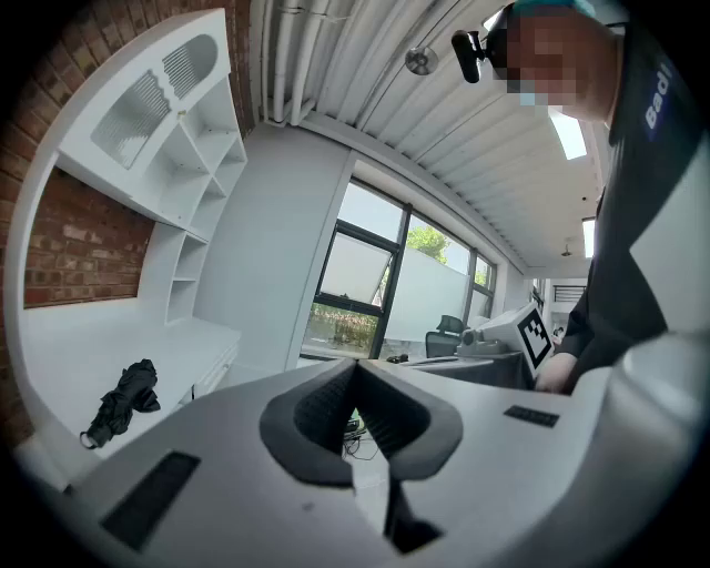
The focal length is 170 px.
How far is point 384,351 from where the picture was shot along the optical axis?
6.612 feet

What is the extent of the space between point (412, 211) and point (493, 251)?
186.9 centimetres

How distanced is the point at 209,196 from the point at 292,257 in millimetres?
765

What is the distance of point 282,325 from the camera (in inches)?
51.48

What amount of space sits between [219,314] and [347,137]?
79.74 inches

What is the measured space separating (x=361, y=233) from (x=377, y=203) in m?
0.49

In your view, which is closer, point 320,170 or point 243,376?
point 243,376

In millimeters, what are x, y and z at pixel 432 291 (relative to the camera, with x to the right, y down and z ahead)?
(1118, 148, 2294)

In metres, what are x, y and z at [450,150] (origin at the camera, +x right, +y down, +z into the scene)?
(1.031, -1.410, 1.376)

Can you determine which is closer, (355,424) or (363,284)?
(355,424)

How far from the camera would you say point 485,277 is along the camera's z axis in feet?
9.44

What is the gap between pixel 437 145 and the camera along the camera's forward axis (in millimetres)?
1384

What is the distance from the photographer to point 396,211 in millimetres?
2083

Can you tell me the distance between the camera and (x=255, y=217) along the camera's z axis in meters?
1.21

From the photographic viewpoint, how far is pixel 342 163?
151.0cm

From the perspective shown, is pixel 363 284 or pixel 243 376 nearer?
pixel 243 376

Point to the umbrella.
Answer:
[123,401]

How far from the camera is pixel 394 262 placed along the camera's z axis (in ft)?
6.66
